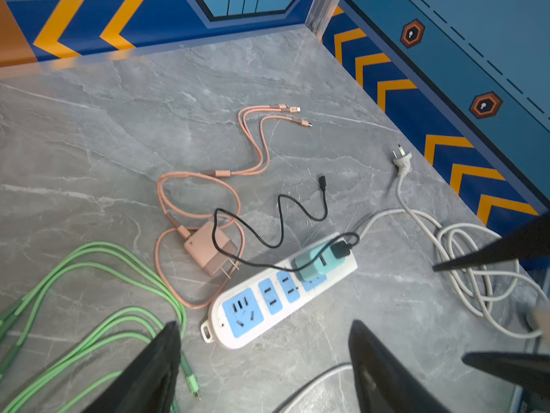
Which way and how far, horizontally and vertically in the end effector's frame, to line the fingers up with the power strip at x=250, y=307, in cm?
Left 1.8 cm, down 11.1 cm
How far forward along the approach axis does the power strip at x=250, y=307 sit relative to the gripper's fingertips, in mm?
105 mm
